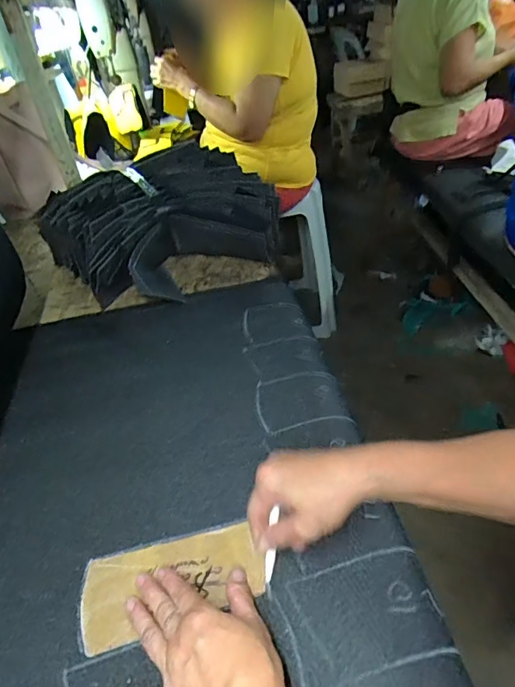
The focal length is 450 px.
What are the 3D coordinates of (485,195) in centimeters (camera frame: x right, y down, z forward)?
(63.7, -41.5, 126.4)

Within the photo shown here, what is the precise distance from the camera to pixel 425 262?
6.158 feet

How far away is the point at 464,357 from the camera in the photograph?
5.246ft

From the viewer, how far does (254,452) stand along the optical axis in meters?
0.469

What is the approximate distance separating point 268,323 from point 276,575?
1.089 feet

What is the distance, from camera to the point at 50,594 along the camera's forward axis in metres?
0.387

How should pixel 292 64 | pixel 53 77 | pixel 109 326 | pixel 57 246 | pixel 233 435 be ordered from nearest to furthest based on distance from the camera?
pixel 233 435
pixel 109 326
pixel 57 246
pixel 292 64
pixel 53 77

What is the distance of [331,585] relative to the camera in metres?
0.363

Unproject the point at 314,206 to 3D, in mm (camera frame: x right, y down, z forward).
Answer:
(183, -439, 1442)

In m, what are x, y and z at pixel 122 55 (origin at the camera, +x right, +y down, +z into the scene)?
(-0.404, -0.861, 1.352)

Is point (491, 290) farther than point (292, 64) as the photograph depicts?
Yes

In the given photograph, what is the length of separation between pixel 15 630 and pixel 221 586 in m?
0.169

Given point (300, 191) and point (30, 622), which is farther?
point (300, 191)

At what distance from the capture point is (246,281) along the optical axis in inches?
29.06

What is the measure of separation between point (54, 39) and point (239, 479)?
1.679 m

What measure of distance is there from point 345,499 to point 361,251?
1662 millimetres

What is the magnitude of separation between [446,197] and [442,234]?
0.760 feet

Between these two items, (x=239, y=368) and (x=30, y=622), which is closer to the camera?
(x=30, y=622)

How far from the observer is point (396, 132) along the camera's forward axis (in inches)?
64.46

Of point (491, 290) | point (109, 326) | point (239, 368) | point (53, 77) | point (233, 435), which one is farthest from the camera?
point (53, 77)

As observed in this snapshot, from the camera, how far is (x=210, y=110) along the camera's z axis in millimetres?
1197

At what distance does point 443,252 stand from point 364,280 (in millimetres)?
325

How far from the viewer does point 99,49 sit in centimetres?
125.7
